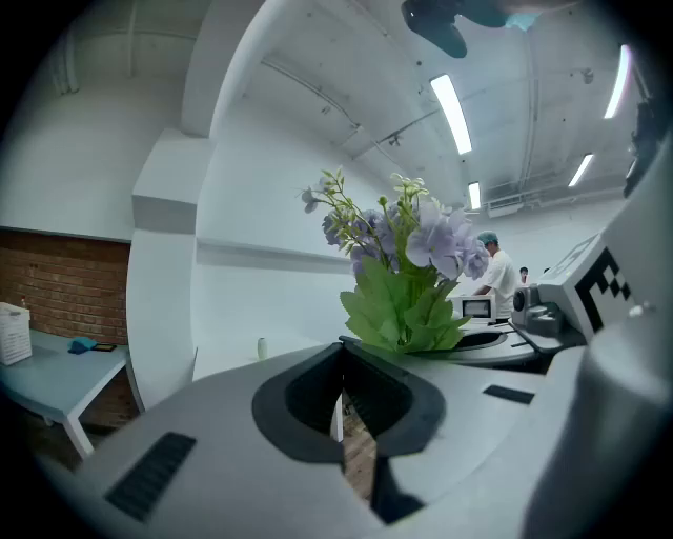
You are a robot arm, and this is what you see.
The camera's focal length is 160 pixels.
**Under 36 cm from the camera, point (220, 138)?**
no

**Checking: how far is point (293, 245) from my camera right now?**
around 123.9 cm

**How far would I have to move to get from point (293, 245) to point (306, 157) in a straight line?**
around 94.4 cm

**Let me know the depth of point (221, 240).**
around 87.6 cm

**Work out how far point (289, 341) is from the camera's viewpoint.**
around 108.9 cm

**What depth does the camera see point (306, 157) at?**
around 138.7 cm

